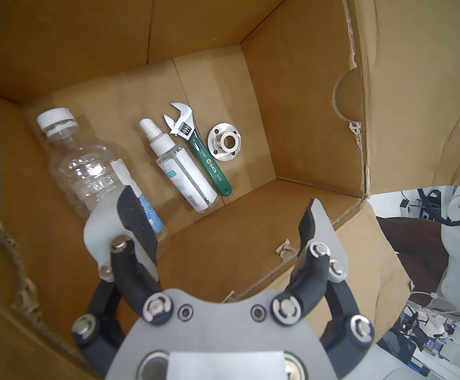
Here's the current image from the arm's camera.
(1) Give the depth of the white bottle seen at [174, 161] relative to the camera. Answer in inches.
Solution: Approx. 8 inches.
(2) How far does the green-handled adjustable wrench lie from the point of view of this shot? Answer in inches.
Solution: Approx. 9 inches.
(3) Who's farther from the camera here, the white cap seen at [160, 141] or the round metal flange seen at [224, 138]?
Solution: The round metal flange.
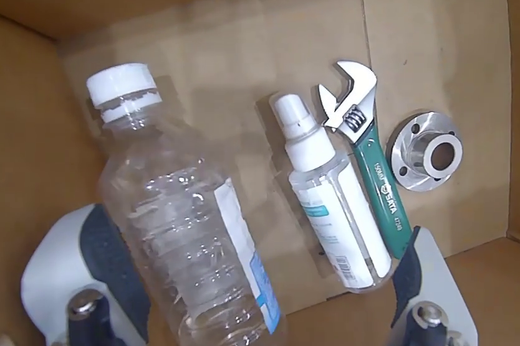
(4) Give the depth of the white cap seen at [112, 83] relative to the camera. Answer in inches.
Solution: Approx. 5 inches.
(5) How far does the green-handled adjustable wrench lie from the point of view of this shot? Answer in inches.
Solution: Approx. 7 inches.
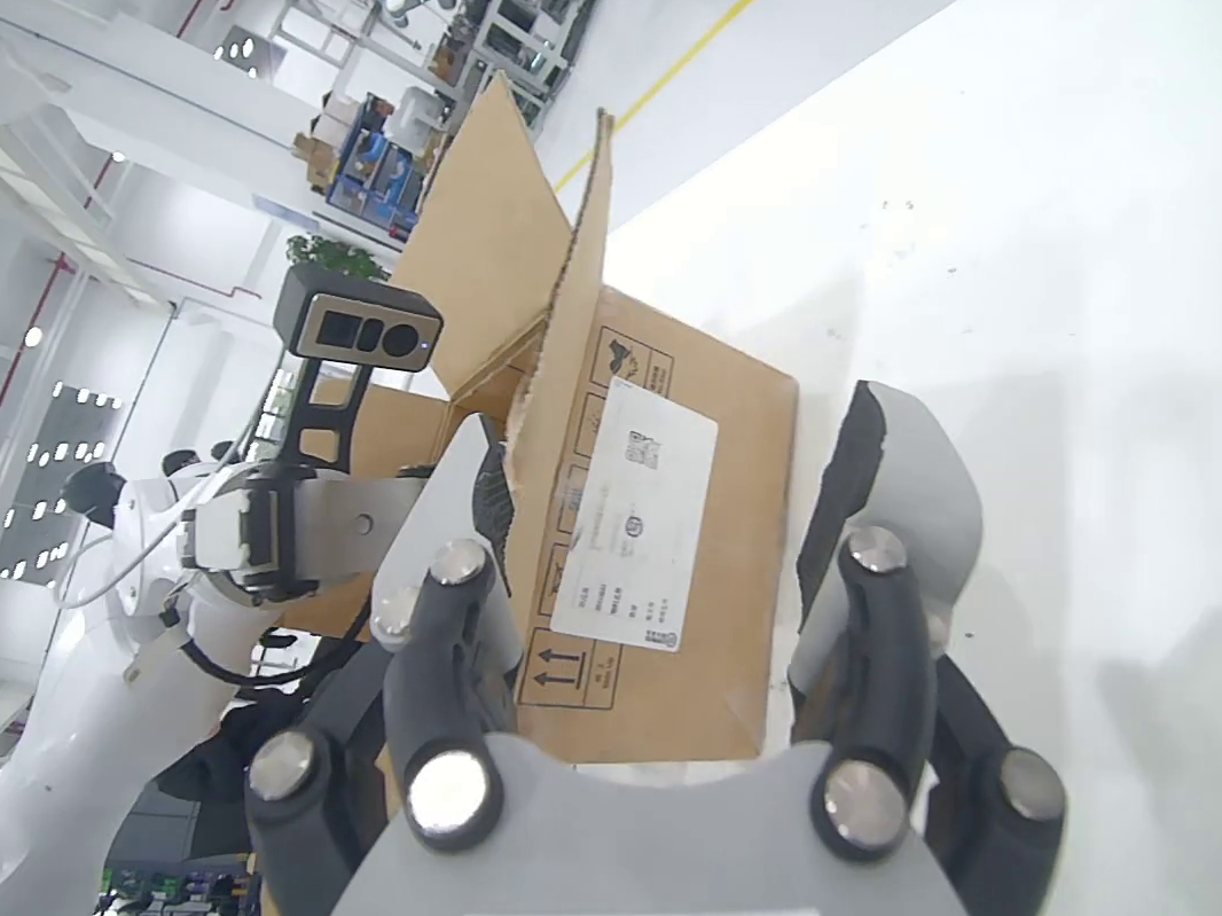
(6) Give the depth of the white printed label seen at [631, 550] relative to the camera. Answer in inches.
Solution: Approx. 11 inches.
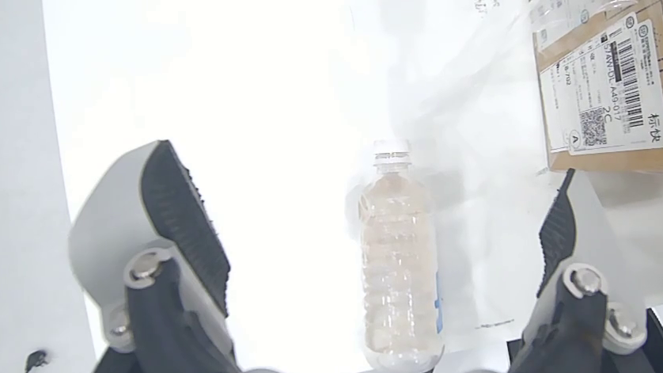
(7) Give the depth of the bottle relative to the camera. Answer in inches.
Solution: Approx. 11 inches.
